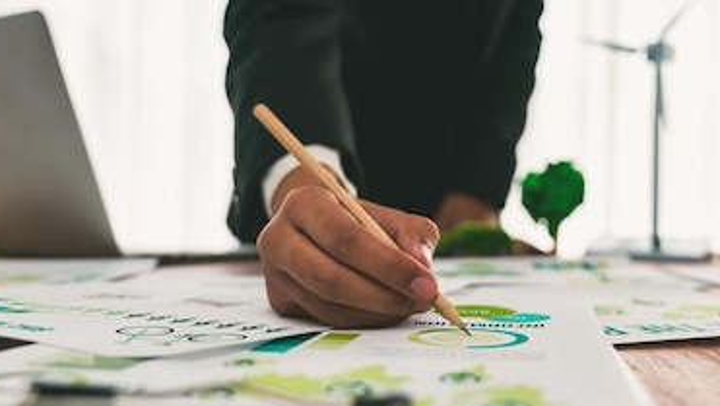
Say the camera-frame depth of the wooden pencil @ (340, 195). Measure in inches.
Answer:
24.5
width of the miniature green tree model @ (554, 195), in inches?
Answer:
2.7
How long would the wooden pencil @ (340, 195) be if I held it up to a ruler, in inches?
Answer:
6.8
